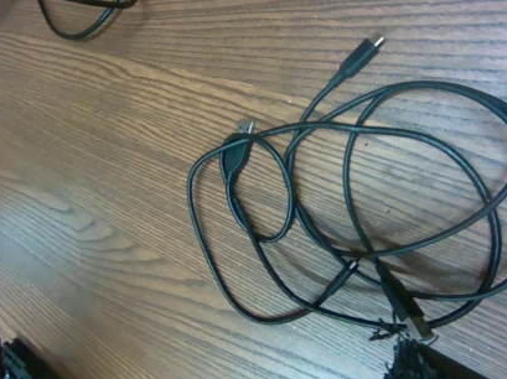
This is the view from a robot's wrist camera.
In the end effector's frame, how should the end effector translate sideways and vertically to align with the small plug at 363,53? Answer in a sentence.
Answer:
The in-plane displacement from the gripper axis to the small plug at 363,53 amounts to 4.0 inches to the right and 2.2 inches up.
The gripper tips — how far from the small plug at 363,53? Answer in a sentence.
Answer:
Measured at the fingertips, my distance to the small plug at 363,53 is 9.1 inches.
